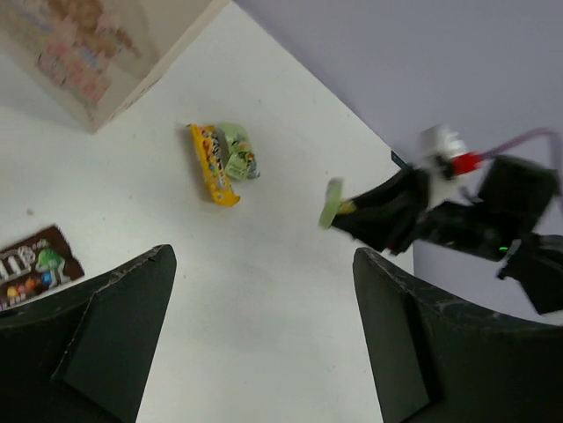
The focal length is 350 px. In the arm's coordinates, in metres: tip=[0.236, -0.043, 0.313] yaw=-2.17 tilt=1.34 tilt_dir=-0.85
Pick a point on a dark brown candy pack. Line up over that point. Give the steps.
Dark brown candy pack: pixel (40, 263)
Going straight down, the gripper lands at: (58, 300)
Offset right in the picture ≈ -0.027 m
Offset up in the picture ≈ 0.031 m
Picture right, in the arm's axes = (cos(yaw), sin(yaw)) = (cos(-2.17), sin(-2.17)) = (-0.564, -0.826)
Picture up, in the arm's axes = (-sin(yaw), cos(yaw)) = (0.826, -0.564)
Move = offset right × picture right + offset up × picture up = -0.027 × (-0.564, -0.826) + 0.031 × (0.826, -0.564) = (0.041, 0.005) m
Goal = tip + move = (0.236, -0.043) + (0.041, 0.005) = (0.277, -0.038) m
Distance to move = √(0.041² + 0.005²) = 0.041 m
Lined up to begin with (within 0.02 m)? 0.041 ≥ 0.02, so no
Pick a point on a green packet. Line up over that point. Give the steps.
Green packet: pixel (241, 167)
Going straight down, the gripper lands at: (58, 300)
Offset right in the picture ≈ 0.203 m
Offset up in the picture ≈ 0.213 m
Picture right, in the arm's axes = (cos(yaw), sin(yaw)) = (cos(-2.17), sin(-2.17)) = (-0.564, -0.826)
Picture up, in the arm's axes = (-sin(yaw), cos(yaw)) = (0.826, -0.564)
Move = offset right × picture right + offset up × picture up = 0.203 × (-0.564, -0.826) + 0.213 × (0.826, -0.564) = (0.061, -0.288) m
Goal = tip + move = (0.236, -0.043) + (0.061, -0.288) = (0.297, -0.331) m
Distance to move = √(0.061² + (-0.288)²) = 0.294 m
Lined up to begin with (within 0.02 m)? 0.294 ≥ 0.02, so no
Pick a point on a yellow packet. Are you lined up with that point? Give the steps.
Yellow packet: pixel (206, 140)
Going straight down, the gripper lands at: (58, 300)
Offset right in the picture ≈ 0.130 m
Offset up in the picture ≈ 0.226 m
Picture right, in the arm's axes = (cos(yaw), sin(yaw)) = (cos(-2.17), sin(-2.17)) = (-0.564, -0.826)
Picture up, in the arm's axes = (-sin(yaw), cos(yaw)) = (0.826, -0.564)
Move = offset right × picture right + offset up × picture up = 0.130 × (-0.564, -0.826) + 0.226 × (0.826, -0.564) = (0.113, -0.235) m
Goal = tip + move = (0.236, -0.043) + (0.113, -0.235) = (0.349, -0.278) m
Distance to move = √(0.113² + (-0.235)²) = 0.261 m
Lined up (within 0.02 m)? 0.261 ≥ 0.02, so no
